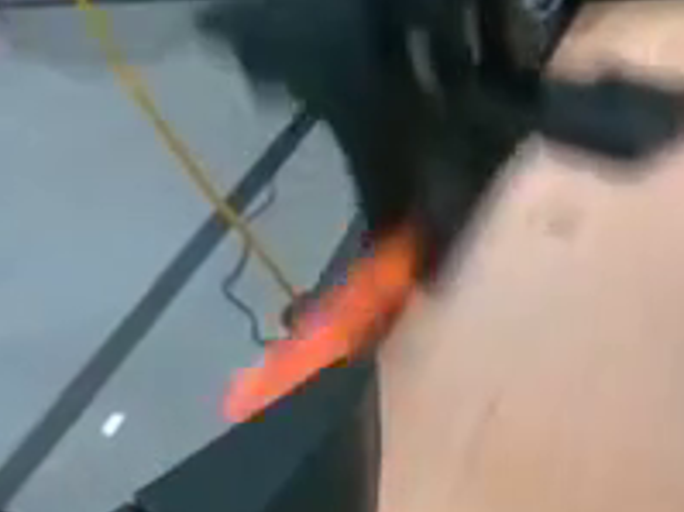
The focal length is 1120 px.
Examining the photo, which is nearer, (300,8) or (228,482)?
(228,482)

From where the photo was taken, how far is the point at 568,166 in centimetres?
53.7

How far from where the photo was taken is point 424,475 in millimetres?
415

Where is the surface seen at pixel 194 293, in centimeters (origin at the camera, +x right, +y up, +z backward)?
(-25.5, -6.5, -205.6)

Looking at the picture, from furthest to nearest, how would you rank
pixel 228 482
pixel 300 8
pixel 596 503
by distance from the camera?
1. pixel 596 503
2. pixel 300 8
3. pixel 228 482

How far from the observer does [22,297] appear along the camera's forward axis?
223.1 cm

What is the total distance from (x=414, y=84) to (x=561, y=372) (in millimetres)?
152

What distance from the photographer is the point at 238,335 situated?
1925mm

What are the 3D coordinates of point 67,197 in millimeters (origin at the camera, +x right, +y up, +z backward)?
(-578, 129, -2485)

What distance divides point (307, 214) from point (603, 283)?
1.688 meters

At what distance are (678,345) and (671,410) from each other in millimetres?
33

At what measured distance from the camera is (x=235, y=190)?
229.2cm

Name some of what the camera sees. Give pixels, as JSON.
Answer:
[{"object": "marker", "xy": [321, 335]}]

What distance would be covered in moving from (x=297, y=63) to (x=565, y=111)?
8.5 cm

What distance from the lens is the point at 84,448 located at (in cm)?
182.8

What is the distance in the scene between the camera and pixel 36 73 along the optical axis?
3.059 m

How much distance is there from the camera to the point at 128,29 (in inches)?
123.47

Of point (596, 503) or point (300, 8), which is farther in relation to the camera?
point (596, 503)
